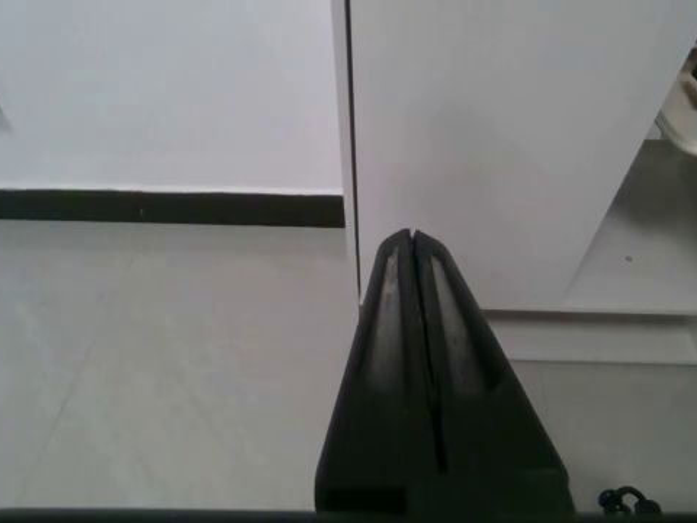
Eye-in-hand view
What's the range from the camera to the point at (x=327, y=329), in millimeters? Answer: 727 mm.
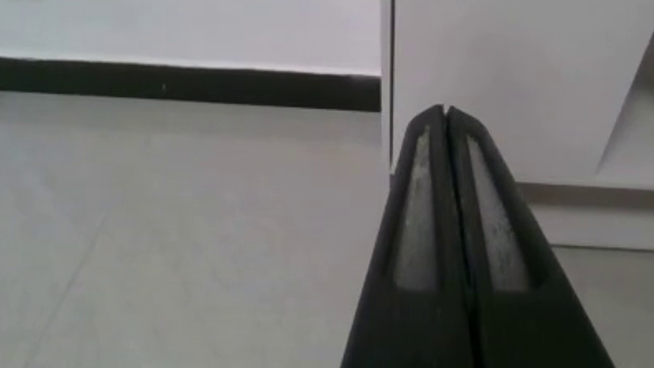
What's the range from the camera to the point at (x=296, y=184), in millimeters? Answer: 832 mm.
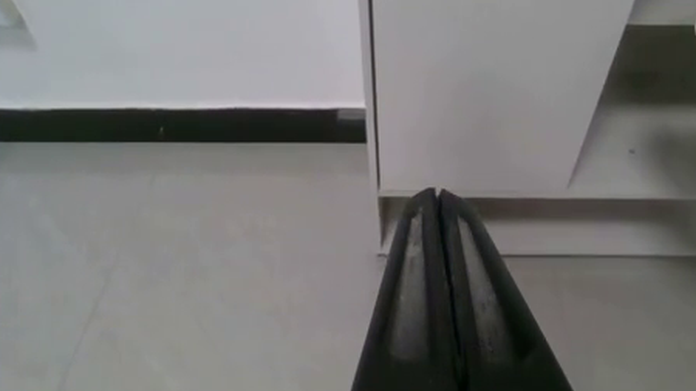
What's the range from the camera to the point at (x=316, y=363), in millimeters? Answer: 671 mm.
